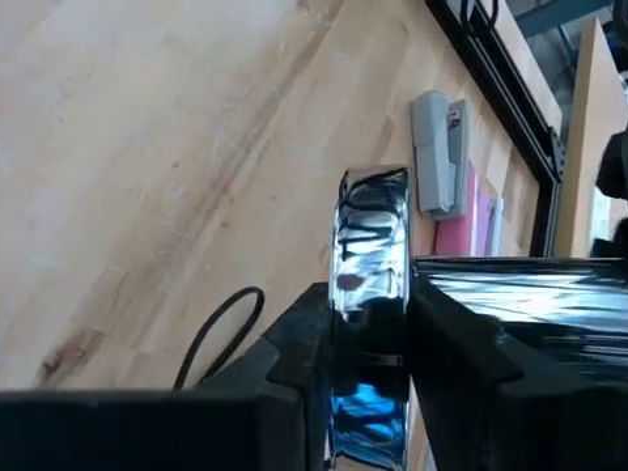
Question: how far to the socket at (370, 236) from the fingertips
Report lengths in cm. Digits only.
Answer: 2.4

